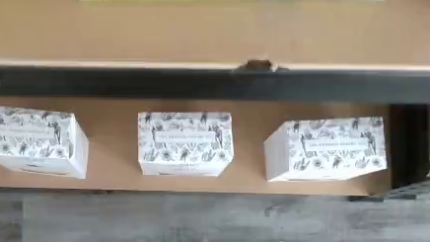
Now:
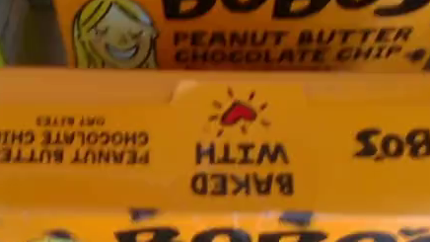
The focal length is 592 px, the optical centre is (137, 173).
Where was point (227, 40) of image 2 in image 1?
out of view
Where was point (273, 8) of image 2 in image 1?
out of view
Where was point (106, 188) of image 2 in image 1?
out of view
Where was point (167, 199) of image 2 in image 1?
out of view
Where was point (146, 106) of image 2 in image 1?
out of view
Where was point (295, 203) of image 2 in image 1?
out of view
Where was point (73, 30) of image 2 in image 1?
out of view
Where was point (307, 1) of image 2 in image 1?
out of view
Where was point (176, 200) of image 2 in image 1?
out of view
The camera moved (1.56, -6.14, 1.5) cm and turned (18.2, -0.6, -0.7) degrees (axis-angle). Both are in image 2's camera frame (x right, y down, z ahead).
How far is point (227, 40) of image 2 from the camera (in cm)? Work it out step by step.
Same point in image 1: out of view, so can't triangulate
Depth: about 24.1 cm
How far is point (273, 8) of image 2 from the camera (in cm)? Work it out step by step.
Same point in image 1: out of view, so can't triangulate
Depth: about 22.4 cm
